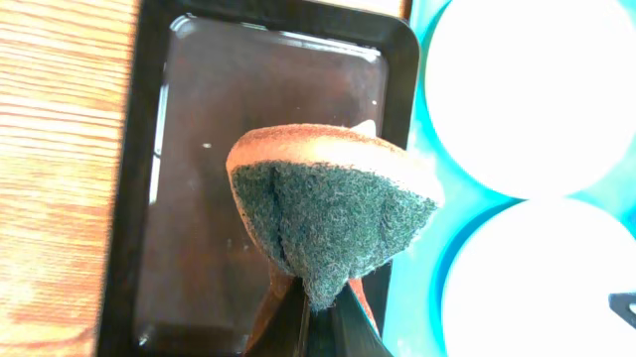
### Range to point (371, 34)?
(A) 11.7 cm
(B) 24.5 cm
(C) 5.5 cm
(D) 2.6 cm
B

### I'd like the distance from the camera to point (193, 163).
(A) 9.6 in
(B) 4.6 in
A

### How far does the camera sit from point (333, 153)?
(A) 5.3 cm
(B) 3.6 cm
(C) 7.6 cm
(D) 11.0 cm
C

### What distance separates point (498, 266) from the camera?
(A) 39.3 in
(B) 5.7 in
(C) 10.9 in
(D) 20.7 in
C

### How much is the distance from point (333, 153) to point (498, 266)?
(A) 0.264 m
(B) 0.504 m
A

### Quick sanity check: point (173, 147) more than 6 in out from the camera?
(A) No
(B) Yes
B

